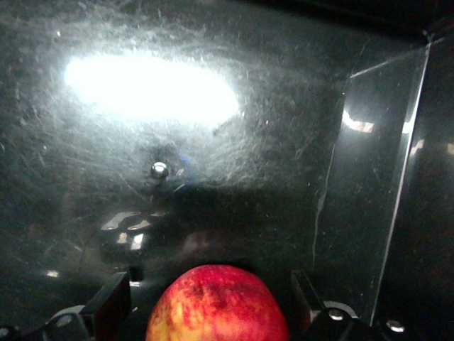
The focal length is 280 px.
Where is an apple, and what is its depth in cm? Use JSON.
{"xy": [215, 302], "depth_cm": 12.1}
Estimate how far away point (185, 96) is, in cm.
15.0
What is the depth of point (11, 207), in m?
0.145
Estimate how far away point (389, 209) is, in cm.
17.1
